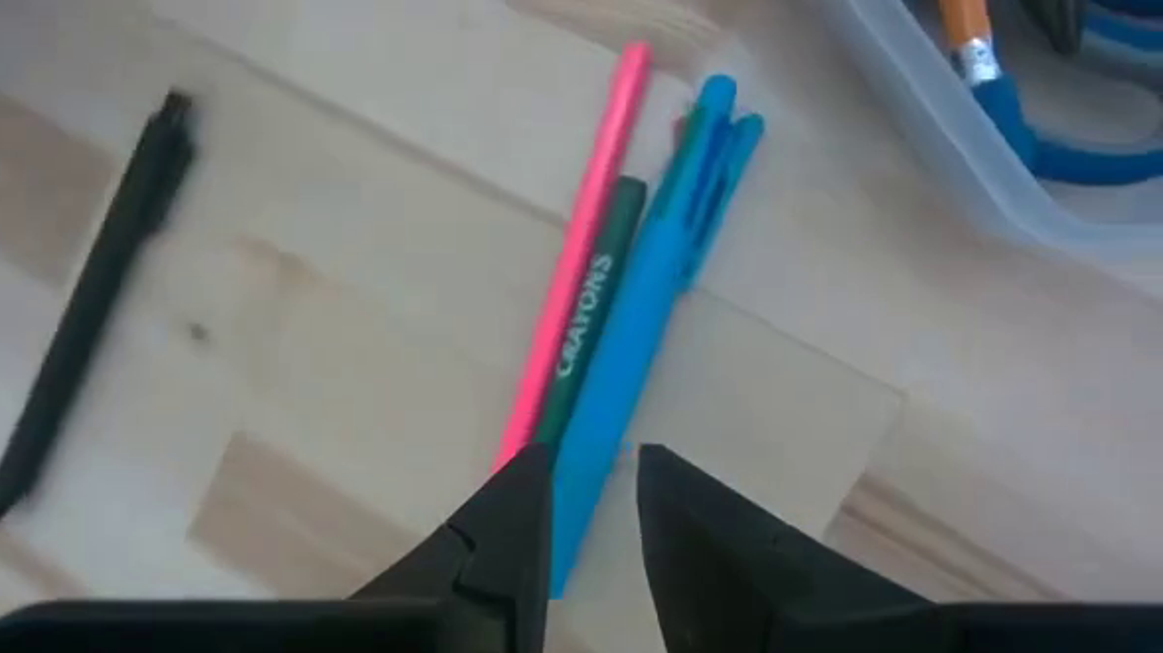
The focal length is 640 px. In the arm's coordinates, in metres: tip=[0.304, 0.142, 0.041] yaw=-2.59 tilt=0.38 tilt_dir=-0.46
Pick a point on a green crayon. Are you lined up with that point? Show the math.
Green crayon: at (595, 314)
Where the gripper would land: (618, 427)
Gap right in the image ≈ -0.006 m
Gap up in the image ≈ 0.027 m
Image right, in the arm's axes = (cos(yaw), sin(yaw)) = (cos(-2.59), sin(-2.59)) = (-0.852, -0.524)
Image up, in the arm's axes = (-sin(yaw), cos(yaw)) = (0.524, -0.852)
Move = gap right × image right + gap up × image up = -0.006 × (-0.852, -0.524) + 0.027 × (0.524, -0.852) = (0.019, -0.020) m
Target = tip + move = (0.304, 0.142) + (0.019, -0.020) = (0.323, 0.122) m
Distance to move = √(0.019² + (-0.020)²) = 0.028 m
Lined up (within 0.02 m)? 0.028 ≥ 0.02, so no
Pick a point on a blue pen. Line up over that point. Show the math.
Blue pen: at (666, 277)
Where the gripper would land: (618, 427)
Gap right in the image ≈ 0.011 m
Gap up in the image ≈ 0.035 m
Image right, in the arm's axes = (cos(yaw), sin(yaw)) = (cos(-2.59), sin(-2.59)) = (-0.852, -0.524)
Image up, in the arm's axes = (-sin(yaw), cos(yaw)) = (0.524, -0.852)
Move = gap right × image right + gap up × image up = 0.011 × (-0.852, -0.524) + 0.035 × (0.524, -0.852) = (0.009, -0.036) m
Target = tip + move = (0.304, 0.142) + (0.009, -0.036) = (0.313, 0.106) m
Distance to move = √(0.009² + (-0.036)²) = 0.037 m
Lined up before moving (within 0.02 m)? 0.037 ≥ 0.02, so no
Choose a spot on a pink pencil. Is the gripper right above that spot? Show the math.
Pink pencil: at (605, 168)
Where the gripper would land: (618, 427)
Gap right in the image ≈ -0.003 m
Gap up in the image ≈ 0.063 m
Image right, in the arm's axes = (cos(yaw), sin(yaw)) = (cos(-2.59), sin(-2.59)) = (-0.852, -0.524)
Image up, in the arm's axes = (-sin(yaw), cos(yaw)) = (0.524, -0.852)
Move = gap right × image right + gap up × image up = -0.003 × (-0.852, -0.524) + 0.063 × (0.524, -0.852) = (0.036, -0.052) m
Target = tip + move = (0.304, 0.142) + (0.036, -0.052) = (0.340, 0.090) m
Distance to move = √(0.036² + (-0.052)²) = 0.063 m
Lined up (within 0.02 m)? 0.063 ≥ 0.02, so no
